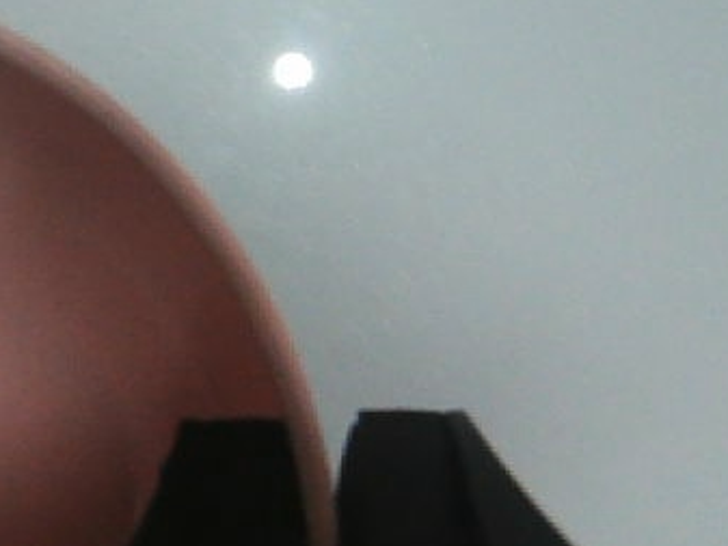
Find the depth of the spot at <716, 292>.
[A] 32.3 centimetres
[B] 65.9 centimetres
A

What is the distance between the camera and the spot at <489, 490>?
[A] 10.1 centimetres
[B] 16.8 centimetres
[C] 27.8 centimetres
A

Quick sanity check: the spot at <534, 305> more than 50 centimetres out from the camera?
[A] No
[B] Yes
A

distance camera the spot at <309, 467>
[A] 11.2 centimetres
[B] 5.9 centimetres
A

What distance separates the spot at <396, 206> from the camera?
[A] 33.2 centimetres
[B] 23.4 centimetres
A

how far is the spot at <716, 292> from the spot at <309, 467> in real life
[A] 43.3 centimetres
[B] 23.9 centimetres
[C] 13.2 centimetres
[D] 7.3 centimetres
B

